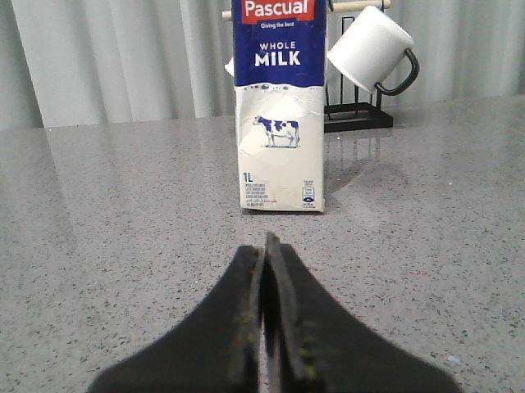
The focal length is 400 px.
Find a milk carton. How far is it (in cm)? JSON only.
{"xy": [280, 34], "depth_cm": 30.7}
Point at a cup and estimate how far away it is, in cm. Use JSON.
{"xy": [374, 44], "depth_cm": 53.3}
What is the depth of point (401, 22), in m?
0.725
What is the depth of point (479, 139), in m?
0.529
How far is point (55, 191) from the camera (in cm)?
46.0
